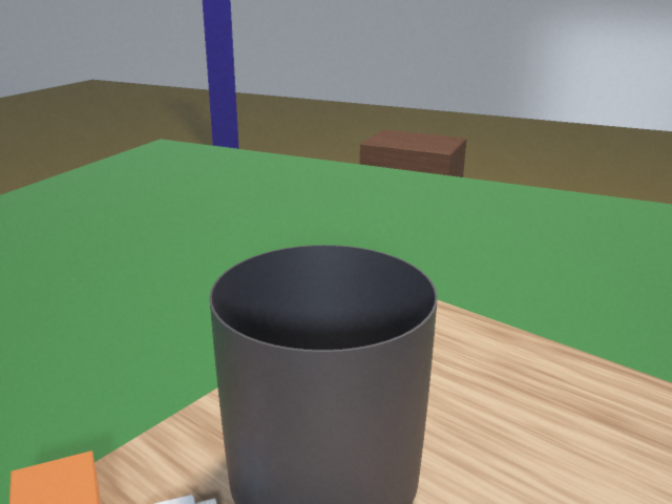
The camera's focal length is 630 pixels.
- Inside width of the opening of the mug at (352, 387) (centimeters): 9.7
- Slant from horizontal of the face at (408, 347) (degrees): 90
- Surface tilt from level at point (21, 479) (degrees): 0
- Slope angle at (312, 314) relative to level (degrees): 89
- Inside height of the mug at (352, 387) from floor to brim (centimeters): 9.5
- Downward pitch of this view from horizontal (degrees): 24
